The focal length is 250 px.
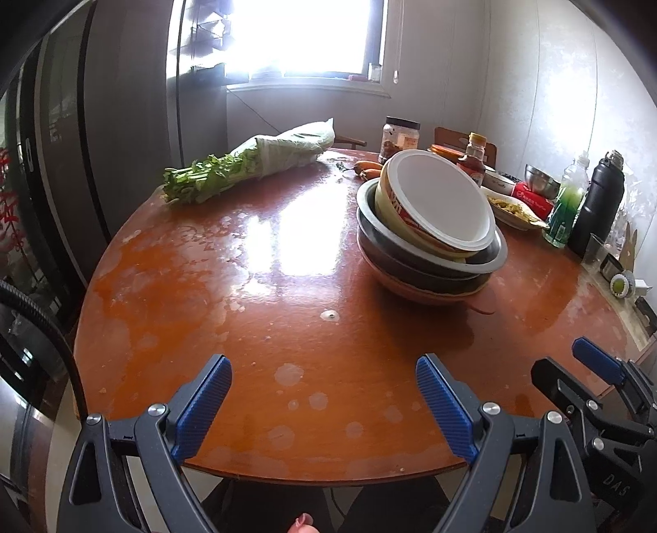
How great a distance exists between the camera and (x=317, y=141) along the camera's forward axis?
1.616 feet

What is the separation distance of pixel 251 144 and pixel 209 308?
323mm

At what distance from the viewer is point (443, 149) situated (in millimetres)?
444

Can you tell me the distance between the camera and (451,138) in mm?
1087

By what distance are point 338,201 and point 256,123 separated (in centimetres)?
120.2

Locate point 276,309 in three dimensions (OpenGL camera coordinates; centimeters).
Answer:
(-3.9, -1.8, -19.7)

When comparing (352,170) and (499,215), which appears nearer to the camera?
(499,215)

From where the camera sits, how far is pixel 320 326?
0.187 metres

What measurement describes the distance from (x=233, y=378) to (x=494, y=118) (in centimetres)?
172.6

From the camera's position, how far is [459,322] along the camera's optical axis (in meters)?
0.200

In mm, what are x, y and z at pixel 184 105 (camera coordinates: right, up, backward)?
(-538, 686, -657)

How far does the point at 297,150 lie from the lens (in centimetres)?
44.1

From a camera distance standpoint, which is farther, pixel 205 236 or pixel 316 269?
pixel 205 236

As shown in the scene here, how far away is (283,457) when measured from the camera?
0.114 meters

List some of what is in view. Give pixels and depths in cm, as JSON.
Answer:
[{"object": "round tabletop", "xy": [255, 295], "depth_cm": 20.6}, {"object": "white-lined bowl", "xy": [439, 201], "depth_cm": 21.6}]

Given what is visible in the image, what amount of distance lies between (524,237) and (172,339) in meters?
0.565

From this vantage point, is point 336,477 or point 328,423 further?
point 328,423

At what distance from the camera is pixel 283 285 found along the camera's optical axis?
218 mm
